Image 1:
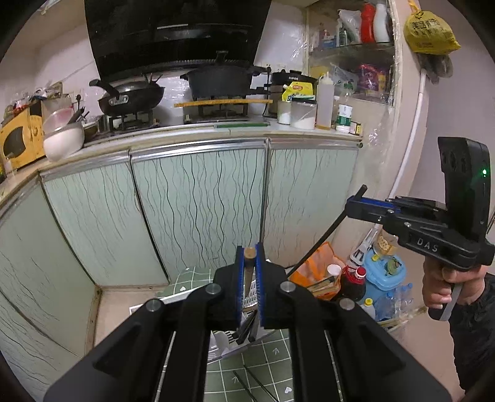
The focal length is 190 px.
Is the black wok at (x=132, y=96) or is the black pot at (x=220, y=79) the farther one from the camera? The black pot.
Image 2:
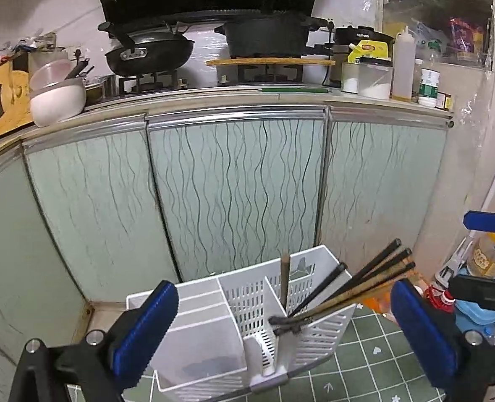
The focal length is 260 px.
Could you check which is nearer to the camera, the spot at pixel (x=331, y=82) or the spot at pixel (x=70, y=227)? The spot at pixel (x=70, y=227).
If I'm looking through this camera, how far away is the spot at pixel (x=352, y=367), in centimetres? 31.7 centimeters.
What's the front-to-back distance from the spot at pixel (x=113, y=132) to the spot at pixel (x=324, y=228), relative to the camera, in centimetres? 17.2 centimeters.
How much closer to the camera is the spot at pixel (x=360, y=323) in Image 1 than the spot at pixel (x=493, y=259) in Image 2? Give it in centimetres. 49.8 centimeters.
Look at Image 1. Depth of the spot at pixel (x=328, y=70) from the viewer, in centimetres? 81.8 centimeters.
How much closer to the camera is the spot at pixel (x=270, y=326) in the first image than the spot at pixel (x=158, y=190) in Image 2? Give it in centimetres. 61.3 centimeters.
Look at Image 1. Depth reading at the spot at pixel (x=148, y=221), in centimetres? 64.1 centimeters.
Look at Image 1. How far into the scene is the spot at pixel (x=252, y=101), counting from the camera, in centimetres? 67.9 centimeters.
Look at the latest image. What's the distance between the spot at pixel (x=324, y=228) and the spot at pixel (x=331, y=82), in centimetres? 60.7 centimeters.
